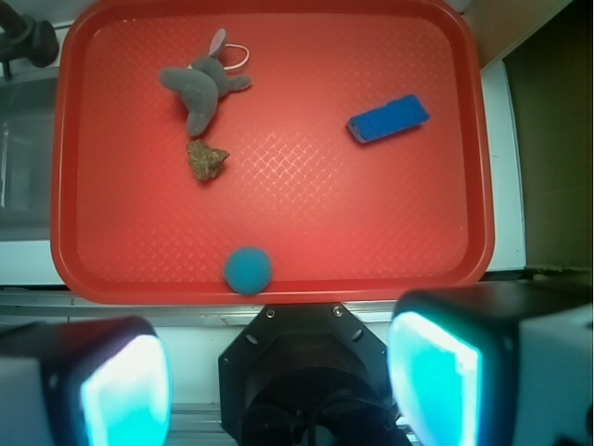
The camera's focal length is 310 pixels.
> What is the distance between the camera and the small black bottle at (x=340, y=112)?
Not in view
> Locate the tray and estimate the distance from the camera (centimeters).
(x=122, y=233), 29 cm
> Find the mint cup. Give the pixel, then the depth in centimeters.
Not in view
